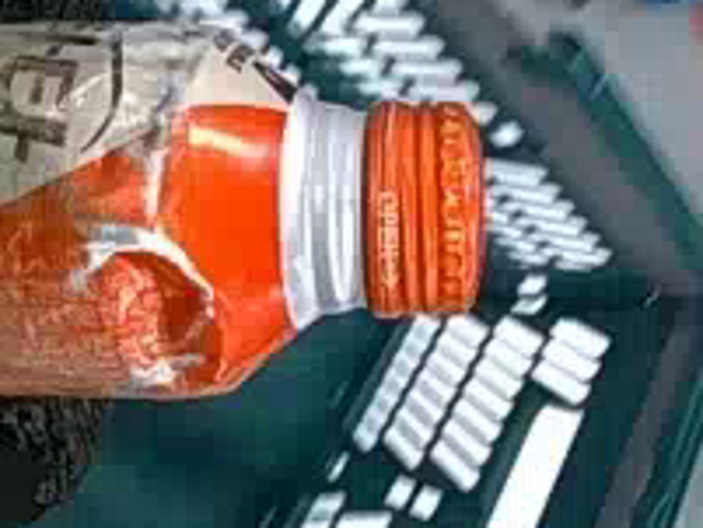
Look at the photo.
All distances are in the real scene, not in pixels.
The distance from pixel (533, 229) to pixel (110, 176) is 12 in.
Pixel (320, 466) lies at roughly 19 in from the camera.
The distance from the camera to pixel (110, 176) is 5 in.
